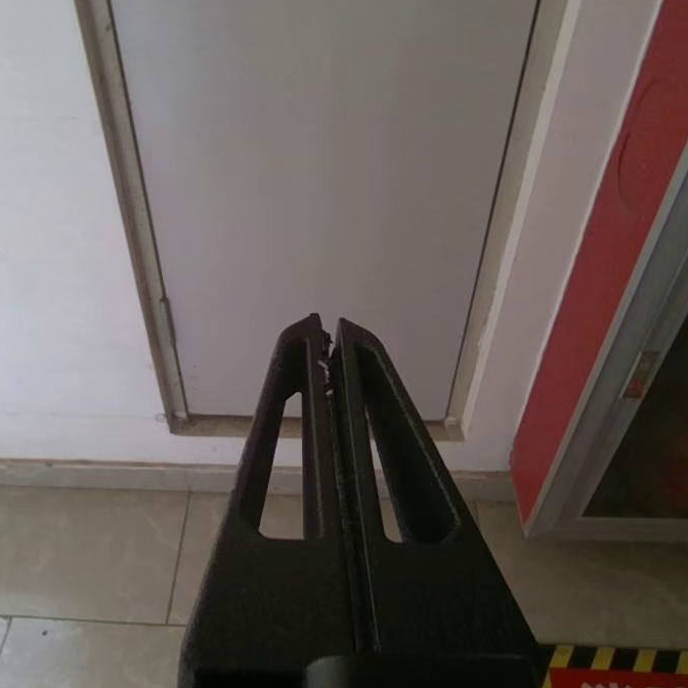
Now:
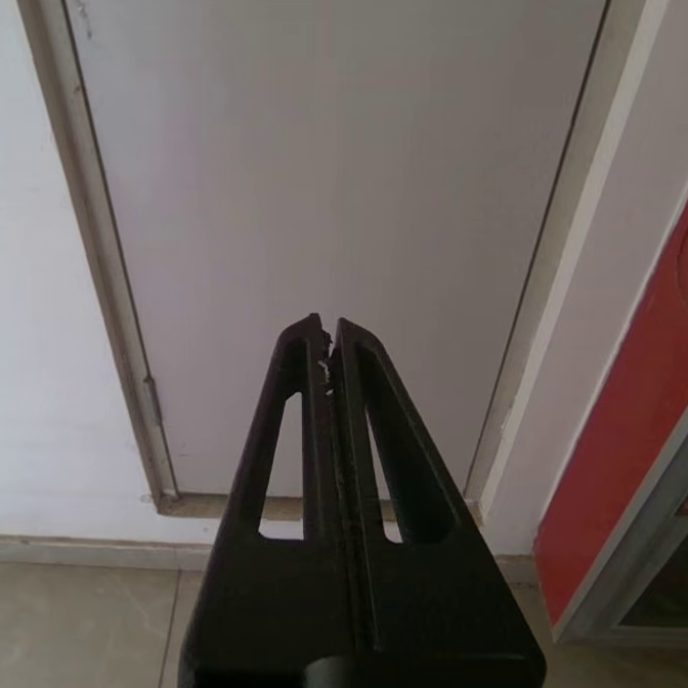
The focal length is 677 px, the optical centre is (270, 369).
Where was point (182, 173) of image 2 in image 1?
[197, 103]
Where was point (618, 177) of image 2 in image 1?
[566, 99]
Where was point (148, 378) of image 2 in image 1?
[164, 298]
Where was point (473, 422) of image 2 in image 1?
[452, 339]
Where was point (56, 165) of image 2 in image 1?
[90, 94]
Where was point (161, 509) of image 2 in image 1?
[173, 429]
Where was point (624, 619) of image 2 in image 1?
[586, 510]
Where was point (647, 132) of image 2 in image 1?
[588, 58]
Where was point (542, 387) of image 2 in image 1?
[510, 300]
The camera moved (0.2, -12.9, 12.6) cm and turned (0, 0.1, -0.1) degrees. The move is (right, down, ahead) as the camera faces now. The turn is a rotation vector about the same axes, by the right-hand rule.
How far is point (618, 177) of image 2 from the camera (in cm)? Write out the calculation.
Match in image 1: (566, 99)
Lens distortion: small
Corrected for the turn = (566, 99) rotated by (0, -0.1, 0.1) degrees = (565, 100)
Parallax in y = 100 - 177 = -77 px
Pixels from centre = 100 - 369 = -269 px
Depth = (focal length · move down - pixels from centre · move ahead) / parallax = (677 · (-12.9) - (-269) · 12.6) / (-77) = (-8733.3 - (-3389.4)) / (-77) = -5343.9 / (-77) = 69.4 cm
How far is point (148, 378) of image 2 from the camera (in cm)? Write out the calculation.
Match in image 1: (164, 298)
Lens distortion: small
Corrected for the turn = (164, 298) rotated by (0, -0.1, 0.1) degrees = (163, 298)
Parallax in y = 298 - 378 = -80 px
Pixels from centre = 298 - 369 = -71 px
Depth = (focal length · move down - pixels from centre · move ahead) / parallax = (677 · (-12.9) - (-71) · 12.6) / (-80) = (-8733.3 - (-894.6)) / (-80) = -7838.7 / (-80) = 98.0 cm
